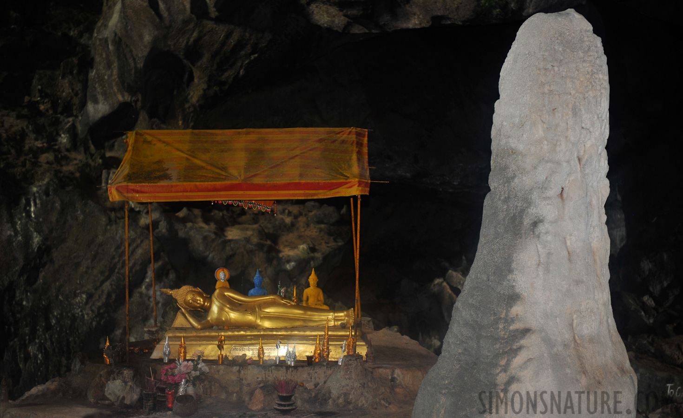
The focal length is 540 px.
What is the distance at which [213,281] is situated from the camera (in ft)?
37.2

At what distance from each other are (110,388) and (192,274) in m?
4.92

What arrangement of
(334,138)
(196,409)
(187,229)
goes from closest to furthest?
(196,409)
(334,138)
(187,229)

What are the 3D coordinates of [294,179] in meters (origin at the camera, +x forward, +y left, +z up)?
(7.21, 0.62, 0.40)

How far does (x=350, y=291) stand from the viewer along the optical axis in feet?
41.7

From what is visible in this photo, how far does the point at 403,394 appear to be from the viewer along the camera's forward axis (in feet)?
20.9

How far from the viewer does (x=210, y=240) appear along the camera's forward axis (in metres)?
11.1

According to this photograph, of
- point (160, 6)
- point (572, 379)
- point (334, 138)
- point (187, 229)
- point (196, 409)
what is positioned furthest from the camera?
point (187, 229)

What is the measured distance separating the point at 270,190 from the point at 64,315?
200 inches

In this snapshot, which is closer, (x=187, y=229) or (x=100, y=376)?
(x=100, y=376)

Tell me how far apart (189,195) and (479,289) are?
4830 millimetres

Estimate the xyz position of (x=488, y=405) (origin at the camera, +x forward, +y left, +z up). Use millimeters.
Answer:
(3141, -848, -1135)

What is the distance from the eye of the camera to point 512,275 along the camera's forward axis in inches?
129

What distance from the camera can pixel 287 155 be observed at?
754cm

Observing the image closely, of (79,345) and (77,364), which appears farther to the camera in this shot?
(79,345)

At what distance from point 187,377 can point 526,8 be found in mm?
6634

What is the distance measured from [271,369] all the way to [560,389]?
4.27 metres

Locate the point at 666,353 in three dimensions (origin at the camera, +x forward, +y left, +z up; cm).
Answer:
(900, -539, -240)

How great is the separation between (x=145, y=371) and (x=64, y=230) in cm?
428

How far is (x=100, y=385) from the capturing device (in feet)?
21.1

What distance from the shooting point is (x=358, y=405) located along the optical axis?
6090mm

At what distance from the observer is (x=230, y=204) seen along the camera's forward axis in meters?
11.4

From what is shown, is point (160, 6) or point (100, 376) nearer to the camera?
point (100, 376)
